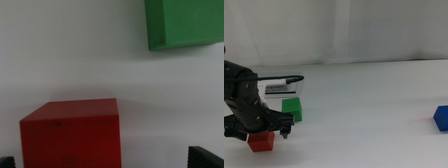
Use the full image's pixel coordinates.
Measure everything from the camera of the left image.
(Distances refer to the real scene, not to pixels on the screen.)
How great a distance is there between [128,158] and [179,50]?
0.096 meters

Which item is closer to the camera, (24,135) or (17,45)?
(24,135)

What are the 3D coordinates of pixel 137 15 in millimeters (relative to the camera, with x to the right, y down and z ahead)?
(18, -50, 153)

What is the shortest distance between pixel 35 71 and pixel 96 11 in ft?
0.217

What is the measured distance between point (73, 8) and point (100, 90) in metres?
0.063

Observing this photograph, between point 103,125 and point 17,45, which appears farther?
point 17,45

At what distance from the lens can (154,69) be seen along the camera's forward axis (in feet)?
0.526

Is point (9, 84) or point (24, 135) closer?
point (24, 135)

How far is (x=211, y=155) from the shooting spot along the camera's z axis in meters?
0.101

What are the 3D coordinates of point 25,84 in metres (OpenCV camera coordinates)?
(-0.068, 0.001, 0.169)

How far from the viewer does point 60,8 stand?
0.156 m

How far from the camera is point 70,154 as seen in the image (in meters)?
0.113

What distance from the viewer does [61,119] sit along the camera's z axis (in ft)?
0.363

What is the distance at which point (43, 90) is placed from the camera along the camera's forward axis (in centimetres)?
16.9

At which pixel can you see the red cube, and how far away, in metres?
(72,132), 0.111 metres

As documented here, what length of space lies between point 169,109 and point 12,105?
12.6 centimetres

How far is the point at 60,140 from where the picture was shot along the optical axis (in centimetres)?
11.2

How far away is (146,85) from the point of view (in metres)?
0.162
